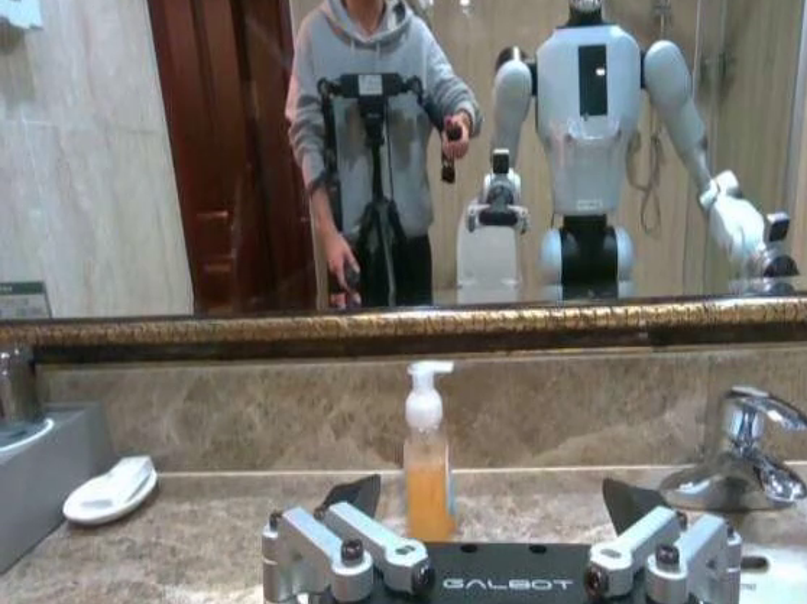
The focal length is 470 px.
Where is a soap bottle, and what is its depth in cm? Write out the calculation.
Location: (428, 489)
Opposite edges: (404, 451), (448, 451)
Apparent span = 448 - 404 = 44 px
Actual span ≈ 4.1 cm
Distance from the camera = focal length * actual span / apparent span = 470 * 4.1 / 44 = 43.8 cm
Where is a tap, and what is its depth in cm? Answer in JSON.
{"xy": [741, 480], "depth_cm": 42.0}
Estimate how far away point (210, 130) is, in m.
1.481
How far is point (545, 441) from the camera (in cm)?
51.4
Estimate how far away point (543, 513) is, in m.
0.458
